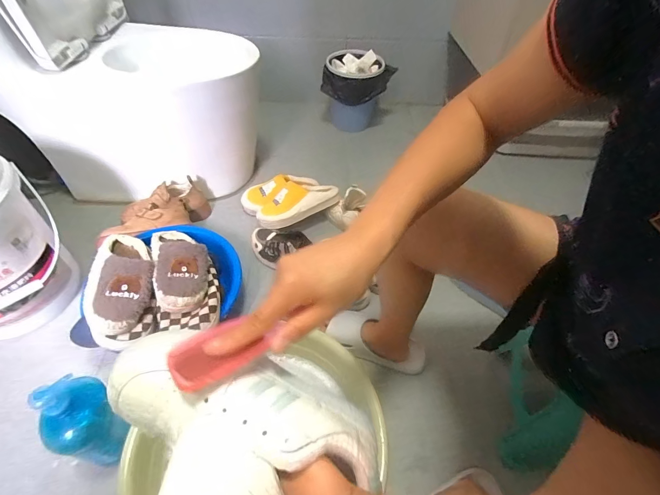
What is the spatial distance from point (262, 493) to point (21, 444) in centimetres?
72.0

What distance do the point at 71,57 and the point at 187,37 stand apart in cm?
33.9

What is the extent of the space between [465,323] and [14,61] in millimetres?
1202

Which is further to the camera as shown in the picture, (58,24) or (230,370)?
(58,24)

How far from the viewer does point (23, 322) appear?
0.776m

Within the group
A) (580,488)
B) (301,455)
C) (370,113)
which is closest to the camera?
(301,455)

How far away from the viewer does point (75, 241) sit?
3.041 feet

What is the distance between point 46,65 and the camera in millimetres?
763

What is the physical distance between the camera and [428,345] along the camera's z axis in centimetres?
78.9

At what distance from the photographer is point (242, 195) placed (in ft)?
3.437

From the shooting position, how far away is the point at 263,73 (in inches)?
50.57

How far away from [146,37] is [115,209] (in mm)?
520

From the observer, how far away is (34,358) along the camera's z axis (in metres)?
0.739

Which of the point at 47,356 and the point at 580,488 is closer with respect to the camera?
the point at 580,488

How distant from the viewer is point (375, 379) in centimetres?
73.1

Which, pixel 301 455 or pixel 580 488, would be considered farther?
pixel 580 488

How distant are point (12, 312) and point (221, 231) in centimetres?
49.7

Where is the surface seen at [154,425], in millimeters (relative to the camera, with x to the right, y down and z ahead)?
(-140, 141, 266)

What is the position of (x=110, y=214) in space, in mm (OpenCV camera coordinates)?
(-689, -104, 1046)

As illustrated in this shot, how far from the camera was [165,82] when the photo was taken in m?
0.999

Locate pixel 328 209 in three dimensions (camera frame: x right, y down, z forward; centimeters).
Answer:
(-0.4, -11.5, 100.5)

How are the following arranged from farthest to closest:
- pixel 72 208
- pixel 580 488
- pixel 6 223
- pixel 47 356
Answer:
1. pixel 72 208
2. pixel 47 356
3. pixel 6 223
4. pixel 580 488

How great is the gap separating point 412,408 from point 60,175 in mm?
1118
